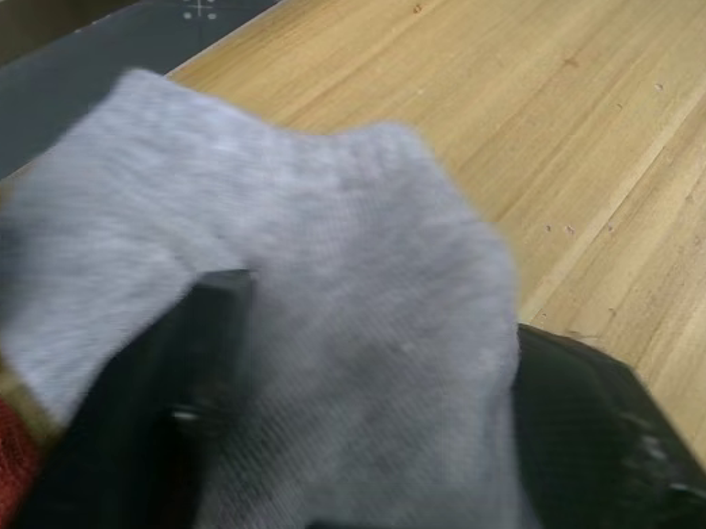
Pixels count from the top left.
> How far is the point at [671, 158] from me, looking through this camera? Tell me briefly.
It's roughly 151 mm from the lens.
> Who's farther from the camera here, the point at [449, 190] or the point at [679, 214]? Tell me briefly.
I'd go with the point at [679, 214].
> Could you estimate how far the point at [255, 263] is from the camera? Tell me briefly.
I'd estimate 105 mm.
